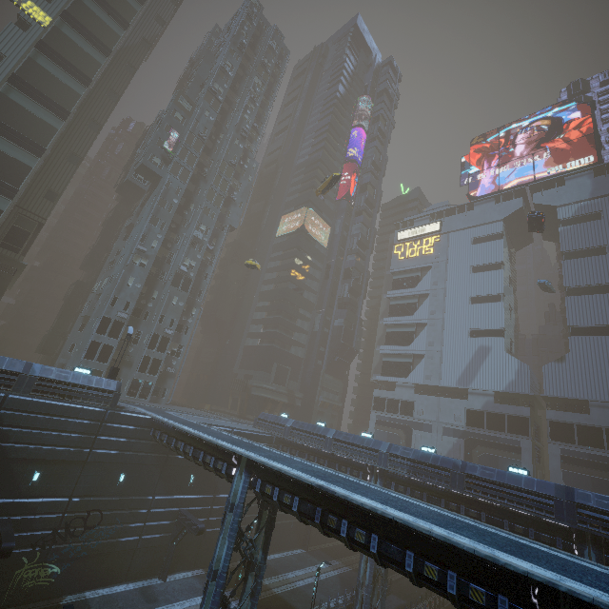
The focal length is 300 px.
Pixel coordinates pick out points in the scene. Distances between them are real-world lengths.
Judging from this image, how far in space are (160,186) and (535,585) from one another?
49127 millimetres

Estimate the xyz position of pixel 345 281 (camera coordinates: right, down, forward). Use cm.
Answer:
(908, -512, 6681)

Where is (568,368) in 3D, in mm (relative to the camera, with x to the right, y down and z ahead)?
(35094, 8536, 40469)

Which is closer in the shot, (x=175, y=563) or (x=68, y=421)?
(x=68, y=421)

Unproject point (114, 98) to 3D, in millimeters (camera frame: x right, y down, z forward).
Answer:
(-27490, -29832, 44094)

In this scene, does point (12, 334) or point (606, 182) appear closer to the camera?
point (606, 182)

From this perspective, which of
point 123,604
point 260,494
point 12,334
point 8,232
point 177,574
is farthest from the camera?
point 12,334

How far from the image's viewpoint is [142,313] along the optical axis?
40.4m

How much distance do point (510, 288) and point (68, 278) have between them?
95.9 metres

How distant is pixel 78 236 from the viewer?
79.4m

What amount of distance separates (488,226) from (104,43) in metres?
65.8

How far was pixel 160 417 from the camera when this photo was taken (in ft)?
82.7

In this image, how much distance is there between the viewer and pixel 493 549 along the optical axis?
927cm

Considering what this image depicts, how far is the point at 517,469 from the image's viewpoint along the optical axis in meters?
21.6

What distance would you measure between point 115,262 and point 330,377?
42.8m

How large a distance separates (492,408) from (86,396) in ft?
162

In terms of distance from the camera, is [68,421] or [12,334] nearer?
[68,421]

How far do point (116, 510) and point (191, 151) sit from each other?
44978 mm

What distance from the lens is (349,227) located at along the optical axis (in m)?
72.7

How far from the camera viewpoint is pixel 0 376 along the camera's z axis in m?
19.6

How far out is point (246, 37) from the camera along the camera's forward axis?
185 feet

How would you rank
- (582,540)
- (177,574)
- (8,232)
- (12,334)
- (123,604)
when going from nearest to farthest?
(582,540) → (123,604) → (177,574) → (8,232) → (12,334)

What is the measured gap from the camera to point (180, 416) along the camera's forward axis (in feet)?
101
